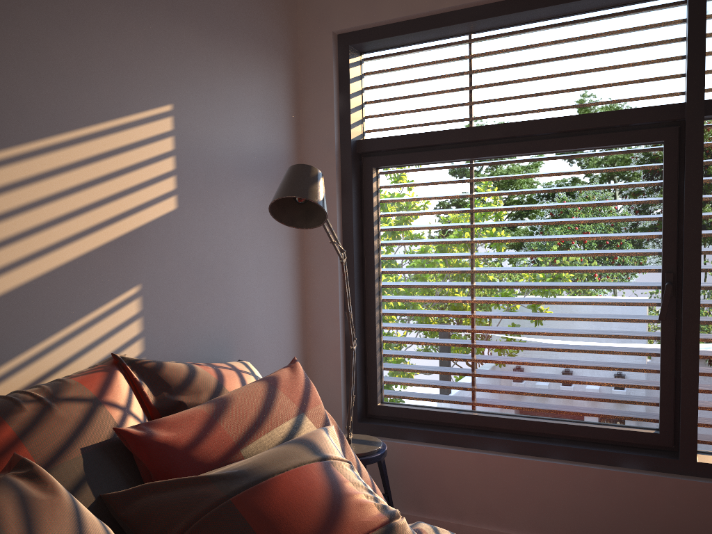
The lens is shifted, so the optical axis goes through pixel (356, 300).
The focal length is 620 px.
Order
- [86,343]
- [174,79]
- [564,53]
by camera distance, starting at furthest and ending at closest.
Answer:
[564,53]
[174,79]
[86,343]

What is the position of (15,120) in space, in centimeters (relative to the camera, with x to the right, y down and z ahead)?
(-94, -50, 170)

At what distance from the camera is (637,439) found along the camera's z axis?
2.55m

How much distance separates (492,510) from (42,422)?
1.97 metres

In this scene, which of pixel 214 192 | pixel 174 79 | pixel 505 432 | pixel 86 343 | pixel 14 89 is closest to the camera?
pixel 14 89

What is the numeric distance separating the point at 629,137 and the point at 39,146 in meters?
2.14

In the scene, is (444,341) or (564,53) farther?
(444,341)

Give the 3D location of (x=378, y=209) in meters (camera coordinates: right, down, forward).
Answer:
(0.11, -0.45, 3.05)

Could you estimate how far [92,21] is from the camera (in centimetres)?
192

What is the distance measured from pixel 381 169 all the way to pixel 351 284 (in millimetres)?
586

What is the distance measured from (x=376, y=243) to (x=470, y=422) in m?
0.97

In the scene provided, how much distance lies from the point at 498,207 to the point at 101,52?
5.61ft

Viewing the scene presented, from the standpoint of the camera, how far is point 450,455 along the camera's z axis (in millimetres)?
2796

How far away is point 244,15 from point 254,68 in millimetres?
212

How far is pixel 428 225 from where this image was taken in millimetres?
2938

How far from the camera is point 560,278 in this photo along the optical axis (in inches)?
106

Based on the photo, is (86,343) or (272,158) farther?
(272,158)

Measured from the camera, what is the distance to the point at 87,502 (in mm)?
1380

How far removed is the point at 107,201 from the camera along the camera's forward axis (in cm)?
198

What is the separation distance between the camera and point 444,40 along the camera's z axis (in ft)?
9.29

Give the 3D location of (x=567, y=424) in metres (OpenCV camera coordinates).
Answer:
(0.92, 0.54, 2.68)

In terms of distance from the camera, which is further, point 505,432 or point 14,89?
point 505,432

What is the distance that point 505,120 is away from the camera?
274 cm
